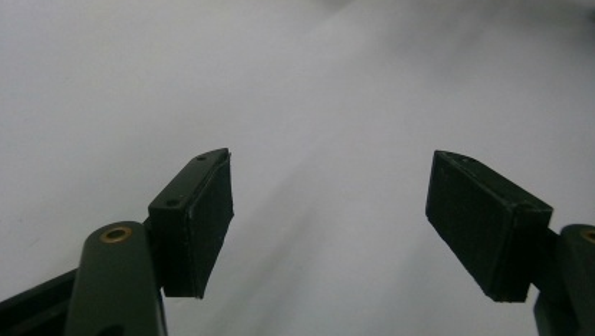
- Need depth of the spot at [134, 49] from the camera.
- 0.223 m
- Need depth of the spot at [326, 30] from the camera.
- 0.260 m
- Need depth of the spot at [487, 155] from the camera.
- 0.214 m
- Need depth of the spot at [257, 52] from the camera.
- 0.237 m
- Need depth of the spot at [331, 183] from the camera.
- 0.188 m
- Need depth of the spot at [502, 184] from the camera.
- 0.077 m
